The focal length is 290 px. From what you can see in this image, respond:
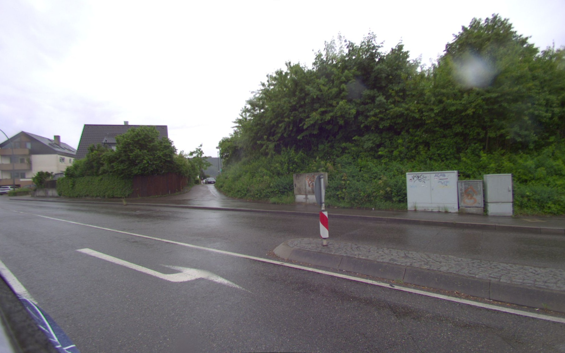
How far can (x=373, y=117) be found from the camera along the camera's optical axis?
14.9m

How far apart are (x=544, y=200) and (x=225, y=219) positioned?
11490 millimetres

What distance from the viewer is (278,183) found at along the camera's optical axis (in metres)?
16.5

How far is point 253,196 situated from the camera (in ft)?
57.6

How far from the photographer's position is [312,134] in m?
18.9

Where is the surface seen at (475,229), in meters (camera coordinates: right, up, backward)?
(5.76, -1.53, -8.55)

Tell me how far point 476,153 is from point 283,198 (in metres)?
9.46

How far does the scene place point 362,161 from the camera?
15.6 meters

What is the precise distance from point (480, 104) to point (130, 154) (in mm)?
22342

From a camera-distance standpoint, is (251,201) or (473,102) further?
(251,201)

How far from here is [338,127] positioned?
1663cm

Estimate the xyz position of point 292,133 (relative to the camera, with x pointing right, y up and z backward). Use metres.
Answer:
(0.83, 2.41, -17.58)

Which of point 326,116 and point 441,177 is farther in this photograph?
point 326,116

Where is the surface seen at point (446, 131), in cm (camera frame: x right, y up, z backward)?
(821, 209, -1432)

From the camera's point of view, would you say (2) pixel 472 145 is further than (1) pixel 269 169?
No

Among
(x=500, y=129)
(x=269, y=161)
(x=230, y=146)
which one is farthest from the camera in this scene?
(x=230, y=146)

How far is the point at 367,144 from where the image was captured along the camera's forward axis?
15.1 metres

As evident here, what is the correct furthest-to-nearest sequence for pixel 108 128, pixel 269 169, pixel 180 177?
pixel 108 128, pixel 180 177, pixel 269 169

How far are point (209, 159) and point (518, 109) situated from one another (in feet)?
136

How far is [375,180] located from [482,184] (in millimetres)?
4365

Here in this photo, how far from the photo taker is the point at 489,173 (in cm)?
1284

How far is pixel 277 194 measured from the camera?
16404 mm

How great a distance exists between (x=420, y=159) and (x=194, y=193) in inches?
698
